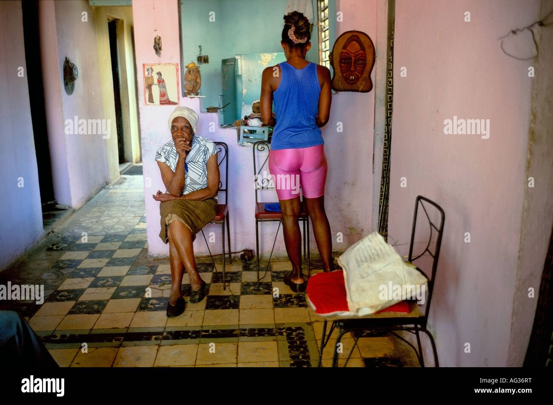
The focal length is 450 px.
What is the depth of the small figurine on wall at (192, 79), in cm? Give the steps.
Opposite edges: (192, 62), (192, 96)
True span ≈ 27.6 cm
Span in pixels = 96 - 62 = 34 px
Depth = focal length × true span / span in pixels = 450 × 27.6 / 34 = 365.3 cm
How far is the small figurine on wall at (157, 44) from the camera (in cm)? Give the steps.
Opposite edges: (156, 35), (158, 56)
True span ≈ 16.9 cm
Span in pixels = √((158 - 156)² + (56 - 35)²) = 21 px
Depth = focal length × true span / span in pixels = 450 × 16.9 / 21 = 362.1 cm
